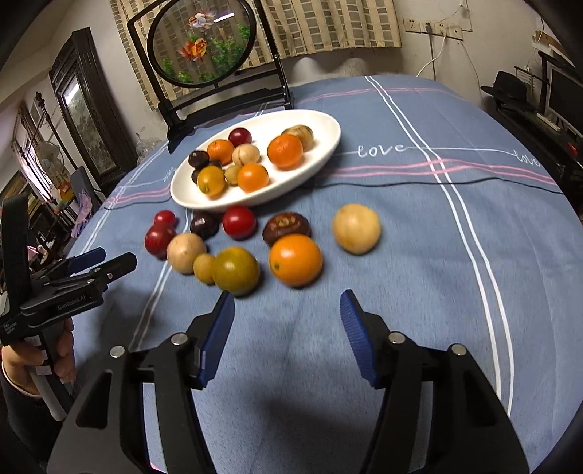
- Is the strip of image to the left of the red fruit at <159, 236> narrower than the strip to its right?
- yes
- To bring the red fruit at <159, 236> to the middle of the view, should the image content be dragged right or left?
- right
